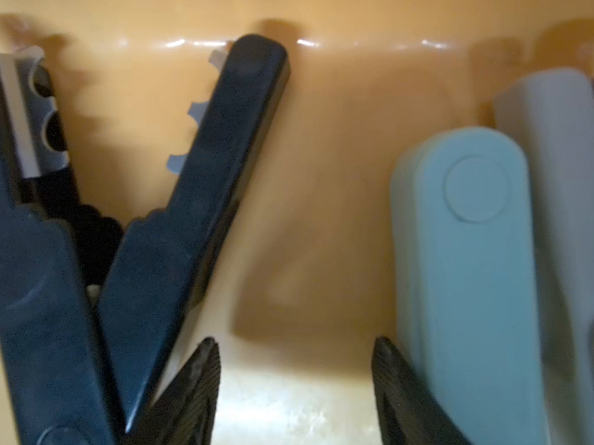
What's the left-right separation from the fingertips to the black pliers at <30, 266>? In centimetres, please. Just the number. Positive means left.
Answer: 7.9
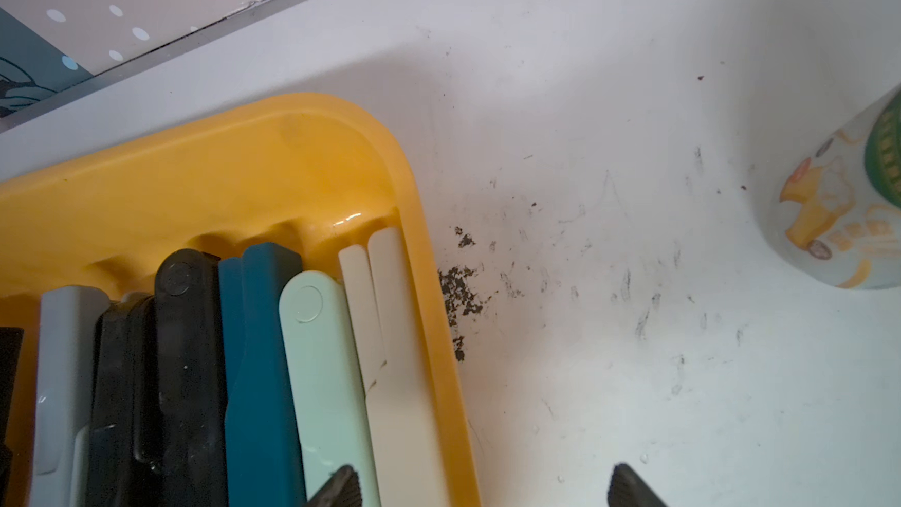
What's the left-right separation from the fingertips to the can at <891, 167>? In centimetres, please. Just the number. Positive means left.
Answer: -12.7
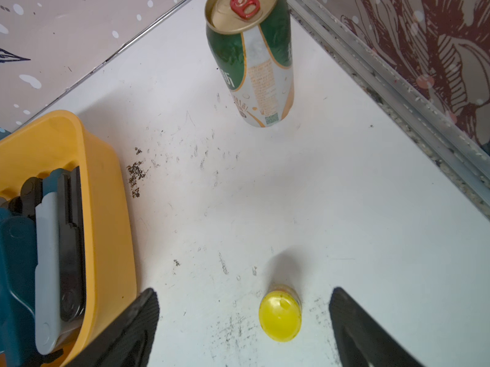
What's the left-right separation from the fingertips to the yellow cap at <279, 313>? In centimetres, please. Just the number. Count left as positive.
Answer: -2.6
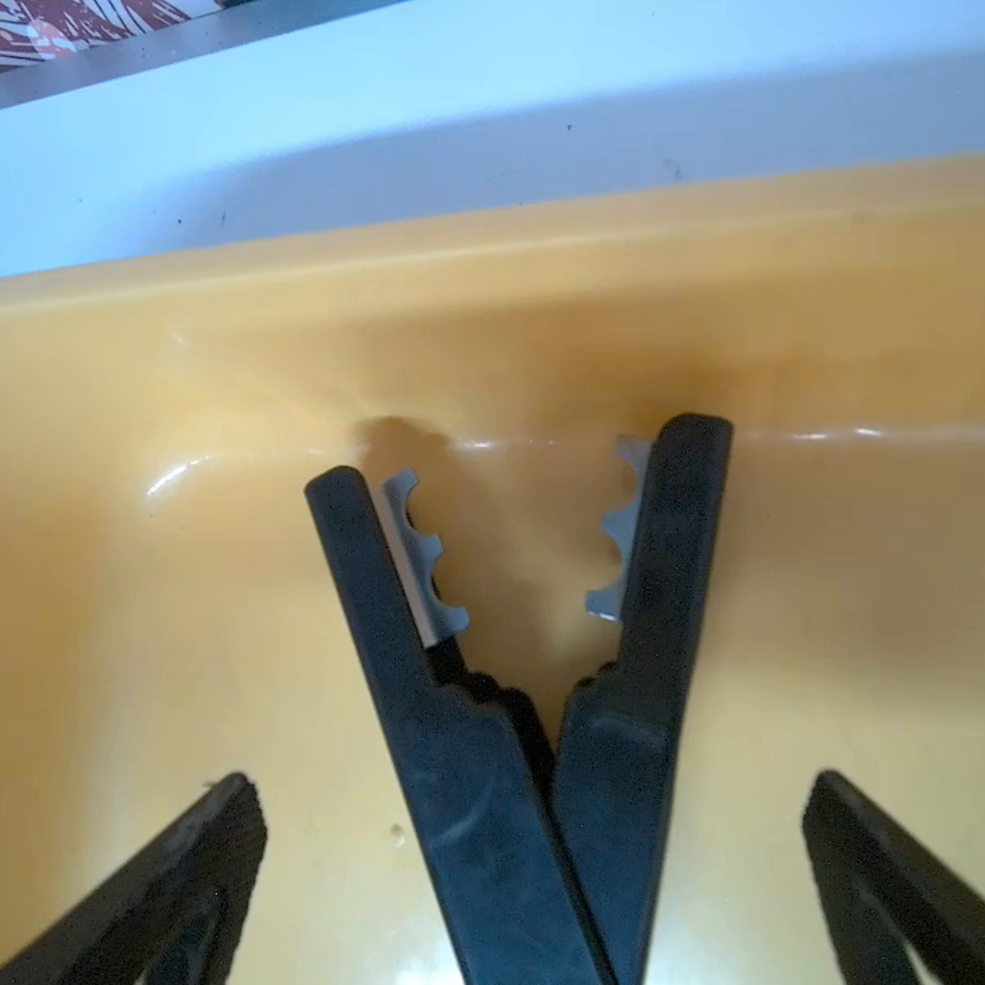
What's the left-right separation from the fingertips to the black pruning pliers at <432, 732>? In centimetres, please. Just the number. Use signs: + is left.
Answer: 2.4
